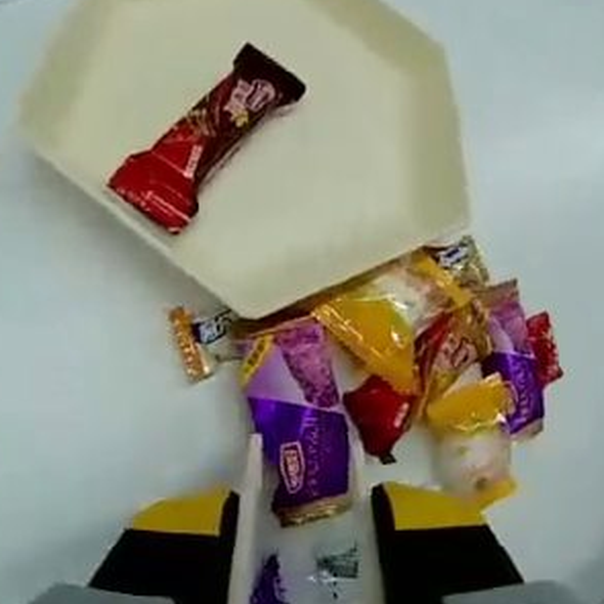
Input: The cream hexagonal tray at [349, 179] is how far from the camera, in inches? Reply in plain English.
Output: In this image, the depth of the cream hexagonal tray at [349, 179] is roughly 7.9 in.
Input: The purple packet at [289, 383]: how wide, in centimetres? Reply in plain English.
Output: The real-world width of the purple packet at [289, 383] is close to 3.2 cm.
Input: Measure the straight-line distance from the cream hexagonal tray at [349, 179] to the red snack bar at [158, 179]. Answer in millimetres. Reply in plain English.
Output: Between the cream hexagonal tray at [349, 179] and the red snack bar at [158, 179], the distance is 90 mm.
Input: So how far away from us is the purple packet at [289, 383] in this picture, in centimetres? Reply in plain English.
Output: The camera is separated from the purple packet at [289, 383] by 15.5 cm.
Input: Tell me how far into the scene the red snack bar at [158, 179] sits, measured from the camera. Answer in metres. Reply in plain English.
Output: In this image, the depth of the red snack bar at [158, 179] is roughly 0.155 m.
